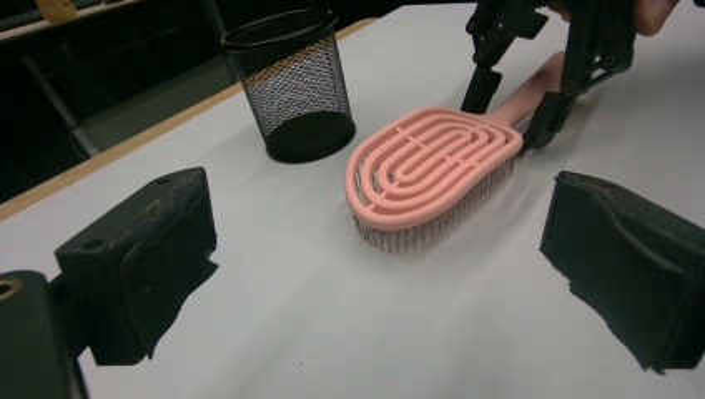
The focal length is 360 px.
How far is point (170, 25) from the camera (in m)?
1.60
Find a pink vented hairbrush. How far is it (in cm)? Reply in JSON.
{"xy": [431, 162], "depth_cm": 20.7}
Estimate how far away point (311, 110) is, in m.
0.28
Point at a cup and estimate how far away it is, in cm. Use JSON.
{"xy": [280, 49], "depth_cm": 24.4}
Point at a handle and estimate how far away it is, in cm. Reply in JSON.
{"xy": [517, 107], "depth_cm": 25.5}
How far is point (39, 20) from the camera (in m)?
1.16
